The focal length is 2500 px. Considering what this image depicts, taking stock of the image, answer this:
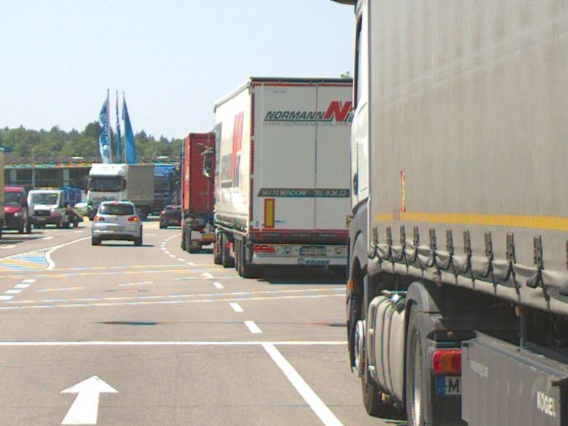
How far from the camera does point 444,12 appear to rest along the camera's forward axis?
1396 centimetres

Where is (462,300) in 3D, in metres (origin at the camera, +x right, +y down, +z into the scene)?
(0.99, 0.48, 13.92)

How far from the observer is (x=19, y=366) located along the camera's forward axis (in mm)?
24128

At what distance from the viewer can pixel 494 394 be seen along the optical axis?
44.7 feet

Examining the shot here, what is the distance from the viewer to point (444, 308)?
14.2 m

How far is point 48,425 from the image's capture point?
17.8 metres

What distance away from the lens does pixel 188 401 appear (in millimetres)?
20006

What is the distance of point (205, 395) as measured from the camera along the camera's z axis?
20.4 meters

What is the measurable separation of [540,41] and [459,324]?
11.5 ft

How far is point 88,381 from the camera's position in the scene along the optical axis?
22.1 metres

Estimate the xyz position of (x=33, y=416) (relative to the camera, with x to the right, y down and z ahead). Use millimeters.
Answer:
(-1855, 1507, 18536)

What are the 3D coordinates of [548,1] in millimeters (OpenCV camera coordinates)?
(1071, -852, 10233)

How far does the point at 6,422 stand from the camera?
58.7 ft
